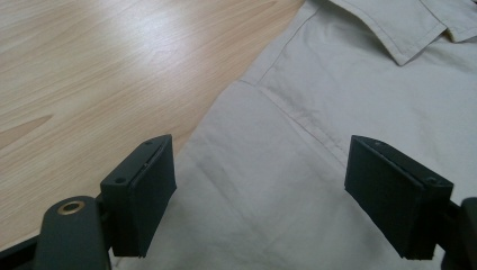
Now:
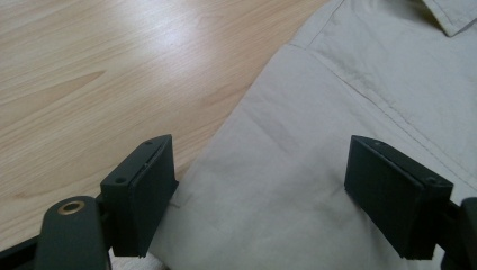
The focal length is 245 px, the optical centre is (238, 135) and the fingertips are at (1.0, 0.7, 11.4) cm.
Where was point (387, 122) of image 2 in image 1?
[332, 162]
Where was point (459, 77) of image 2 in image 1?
[407, 109]
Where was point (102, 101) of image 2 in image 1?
[47, 149]
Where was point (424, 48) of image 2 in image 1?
[375, 80]
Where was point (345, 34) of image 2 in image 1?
[296, 68]
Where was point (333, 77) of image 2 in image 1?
[281, 114]
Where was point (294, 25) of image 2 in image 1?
[247, 58]
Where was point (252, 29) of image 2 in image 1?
[205, 64]
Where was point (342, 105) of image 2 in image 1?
[288, 145]
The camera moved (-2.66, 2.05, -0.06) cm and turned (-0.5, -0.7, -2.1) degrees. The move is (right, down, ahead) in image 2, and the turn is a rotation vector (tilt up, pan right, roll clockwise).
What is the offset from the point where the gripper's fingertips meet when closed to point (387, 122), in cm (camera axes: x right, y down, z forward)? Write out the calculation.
Same point in image 1: (332, 162)
Lens distortion: small
Without the rotation = (332, 162) rotated by (0.5, 0.7, 2.1) degrees = (334, 163)
Parallax in x = 334 - 387 = -53 px
Pixels from centre = 334 - 238 = 96 px
Depth = (focal length * move right - pixels from centre * move ahead) / parallax = (245 * (-2.66) - 96 * (-0.06)) / (-53) = (-651.7 - (-5.76)) / (-53) = -645.94 / (-53) = 12.2 cm
Right of the camera = (x - centre x) * depth / focal length = (387 - 238) * 12.2 / 245 = 7.4 cm
Down from the camera = (y - centre y) * depth / focal length = (122 - 135) * 12.2 / 245 = -0.6 cm
From the fingertips = (right, down, depth) - fingertips = (7.4, -0.6, 12.2) - (1.0, 0.7, 11.4) = (6.4, -1.3, 0.8) cm
Is that point where the fingertips would close? no
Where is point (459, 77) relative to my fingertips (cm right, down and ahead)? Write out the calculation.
Same point in image 1: (407, 109)
Lens distortion: small
Without the rotation = (407, 109) rotated by (0.5, 0.7, 2.1) degrees = (412, 113)
Parallax in x = 412 - 459 = -47 px
Pixels from centre = 412 - 238 = 174 px
Depth = (focal length * move right - pixels from centre * move ahead) / parallax = (245 * (-2.66) - 174 * (-0.06)) / (-47) = (-651.7 - (-10.44)) / (-47) = -641.26 / (-47) = 13.6 cm
Right of the camera ≈ 12.4 cm
Down from the camera ≈ -3.3 cm
From the fingertips = (right, down, depth) - fingertips = (12.4, -3.3, 13.6) - (1.0, 0.7, 11.4) = (11.4, -4.0, 2.2) cm
Is that point where the fingertips would close? no
